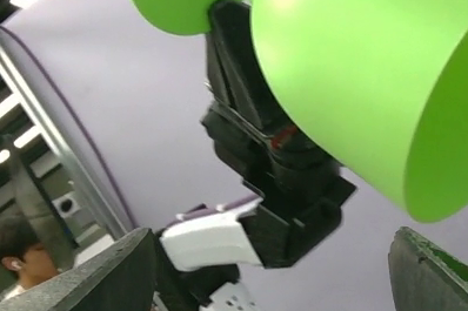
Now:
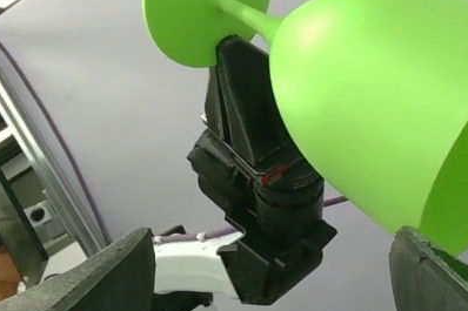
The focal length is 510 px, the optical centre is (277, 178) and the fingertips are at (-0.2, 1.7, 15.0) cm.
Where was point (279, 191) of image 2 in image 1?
[292, 152]
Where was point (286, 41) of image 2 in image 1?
out of view
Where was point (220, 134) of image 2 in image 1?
[225, 100]
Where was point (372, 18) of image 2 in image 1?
out of view
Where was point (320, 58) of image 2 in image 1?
[301, 11]
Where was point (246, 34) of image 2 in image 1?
out of view
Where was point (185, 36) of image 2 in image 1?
[172, 3]
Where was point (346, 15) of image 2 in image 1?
out of view
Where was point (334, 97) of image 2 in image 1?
[314, 54]
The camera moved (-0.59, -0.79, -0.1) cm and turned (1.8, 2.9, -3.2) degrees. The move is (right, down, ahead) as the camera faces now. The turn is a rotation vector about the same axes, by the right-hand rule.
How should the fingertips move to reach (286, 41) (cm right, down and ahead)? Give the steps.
Match in image 1: out of view, so can't triangulate
Depth ≈ 18.3 cm
Right of the camera = (x - centre x) * depth / focal length = (286 - 277) * 18.3 / 510 = 0.3 cm
Down from the camera = (y - centre y) * depth / focal length = (41 - 178) * 18.3 / 510 = -4.9 cm
From the fingertips = (right, down, depth) - fingertips = (0.3, -4.9, 18.3) - (-0.2, 1.7, 15.0) = (0.5, -6.6, 3.3) cm
Between the fingers? no
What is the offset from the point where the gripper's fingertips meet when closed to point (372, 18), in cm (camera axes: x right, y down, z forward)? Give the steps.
Match in image 1: out of view, so can't triangulate
Depth ≈ 15.8 cm
Right of the camera = (x - centre x) * depth / focal length = (372 - 277) * 15.8 / 510 = 2.9 cm
Down from the camera = (y - centre y) * depth / focal length = (18 - 178) * 15.8 / 510 = -5.0 cm
From the fingertips = (right, down, depth) - fingertips = (2.9, -5.0, 15.8) - (-0.2, 1.7, 15.0) = (3.1, -6.7, 0.8) cm
Between the fingers? no
